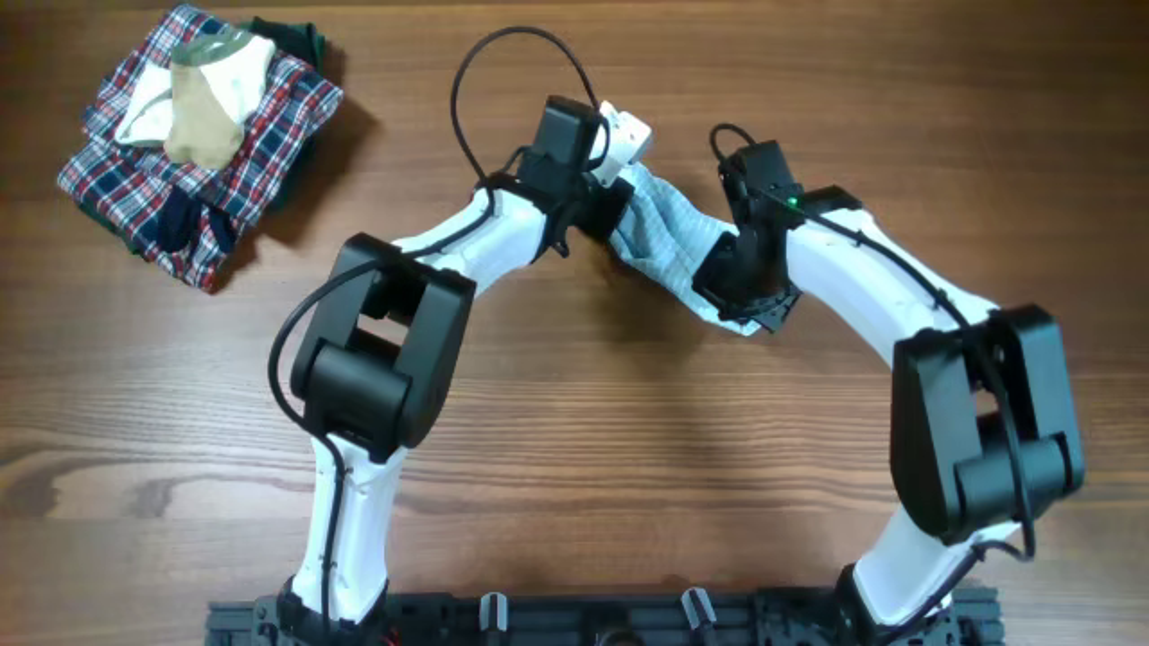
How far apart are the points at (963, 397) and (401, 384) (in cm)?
34.2
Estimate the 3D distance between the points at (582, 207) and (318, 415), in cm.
38.0
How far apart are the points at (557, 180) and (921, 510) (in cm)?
43.0
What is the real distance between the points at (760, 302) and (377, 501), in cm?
40.9
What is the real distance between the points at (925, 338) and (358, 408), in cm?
35.6
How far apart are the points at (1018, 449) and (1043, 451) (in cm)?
1.4
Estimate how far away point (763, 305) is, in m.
0.82
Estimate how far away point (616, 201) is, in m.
0.88
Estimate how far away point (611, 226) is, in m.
0.88
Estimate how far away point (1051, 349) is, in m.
0.47
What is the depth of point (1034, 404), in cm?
47.1
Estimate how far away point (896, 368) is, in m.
0.48
